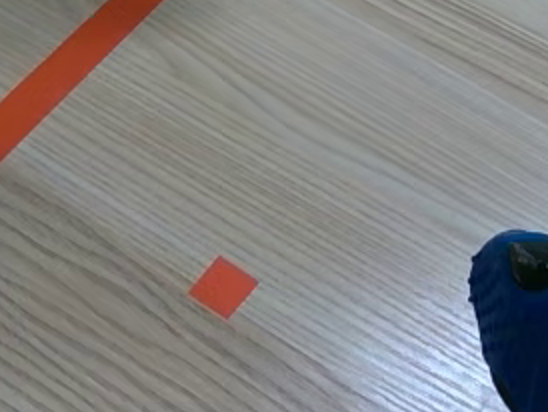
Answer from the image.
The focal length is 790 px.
The surface at [101, 27] further away than the surface at [407, 315]?
[A] No [B] Yes
B
distance from camera to the surface at [175, 227]?
[A] 16 centimetres [B] 130 centimetres [C] 64 centimetres [D] 32 centimetres
D
Please report the distance between the lens and the surface at [115, 175].
[A] 33 centimetres [B] 56 centimetres
A
What's the camera's distance to the surface at [141, 17]?
[A] 37 centimetres [B] 10 centimetres [C] 19 centimetres
A
The surface at [301, 233] is it farther from camera than the surface at [287, 33]?
[A] No [B] Yes
A
